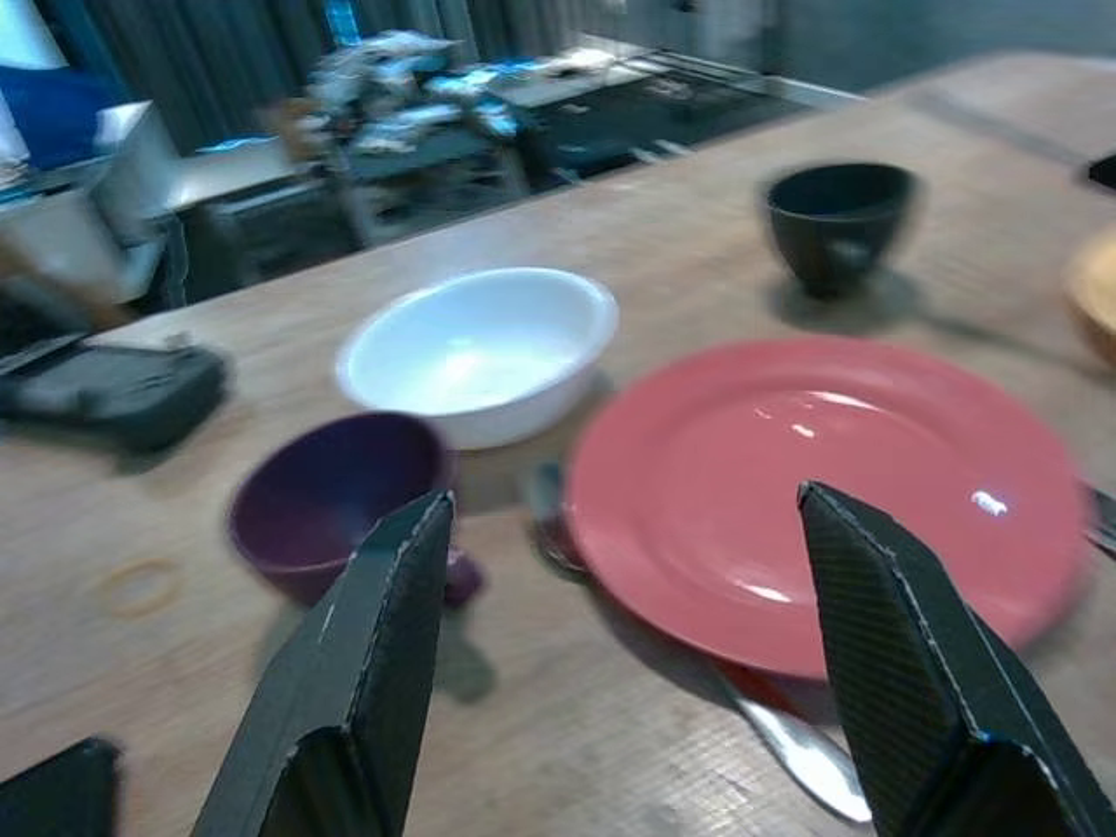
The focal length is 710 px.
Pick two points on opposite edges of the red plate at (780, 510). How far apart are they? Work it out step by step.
Real span ≈ 21.0 cm
Endpoints: (571, 523), (1081, 492)
Span in the image = √((1081 - 571)² + (523 - 492)²) = 511 px
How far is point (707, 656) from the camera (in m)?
0.273
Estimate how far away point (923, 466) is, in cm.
32.7
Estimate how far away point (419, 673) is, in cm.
8.8
